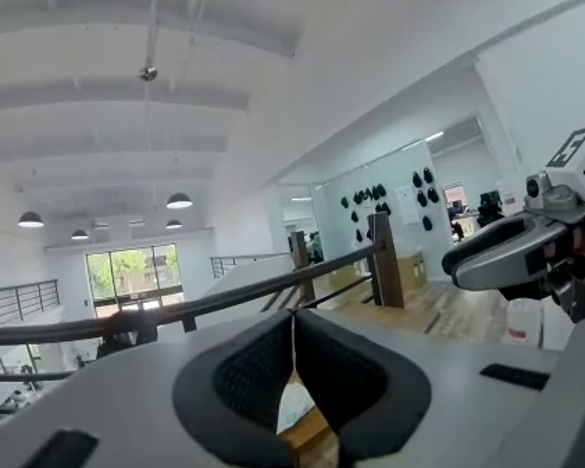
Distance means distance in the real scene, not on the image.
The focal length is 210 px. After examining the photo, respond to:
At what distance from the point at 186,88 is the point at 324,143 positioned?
2.375m

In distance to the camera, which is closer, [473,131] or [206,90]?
[206,90]

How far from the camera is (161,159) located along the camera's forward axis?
4.215 metres

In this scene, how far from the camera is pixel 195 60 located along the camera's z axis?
6.782ft

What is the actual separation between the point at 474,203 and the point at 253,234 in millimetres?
6207

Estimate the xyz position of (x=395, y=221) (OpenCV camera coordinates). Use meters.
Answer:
(1.852, -0.198, 3.572)

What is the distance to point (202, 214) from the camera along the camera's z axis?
6.145 m

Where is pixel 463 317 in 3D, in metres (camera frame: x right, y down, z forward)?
(1.793, 0.929, 1.831)

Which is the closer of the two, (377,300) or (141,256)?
(377,300)

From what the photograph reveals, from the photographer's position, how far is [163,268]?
5.629 m

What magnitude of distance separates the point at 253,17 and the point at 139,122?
275.4 centimetres

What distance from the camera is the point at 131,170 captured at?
4.196 metres

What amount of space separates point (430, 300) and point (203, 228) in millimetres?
5994

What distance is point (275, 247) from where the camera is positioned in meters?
3.864

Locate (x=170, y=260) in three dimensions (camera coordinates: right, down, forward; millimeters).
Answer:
(-3639, 855, 5786)

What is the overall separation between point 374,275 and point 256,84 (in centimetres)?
328.1

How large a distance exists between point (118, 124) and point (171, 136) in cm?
112.1

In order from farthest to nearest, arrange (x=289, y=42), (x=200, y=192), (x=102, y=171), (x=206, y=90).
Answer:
1. (x=200, y=192)
2. (x=102, y=171)
3. (x=206, y=90)
4. (x=289, y=42)

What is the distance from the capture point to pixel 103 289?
4.855 meters

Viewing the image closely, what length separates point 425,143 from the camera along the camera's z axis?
2829 mm

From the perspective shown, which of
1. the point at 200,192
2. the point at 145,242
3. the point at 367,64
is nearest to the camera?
the point at 367,64

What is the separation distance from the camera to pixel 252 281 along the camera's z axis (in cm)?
259.2

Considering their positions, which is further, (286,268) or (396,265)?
(286,268)
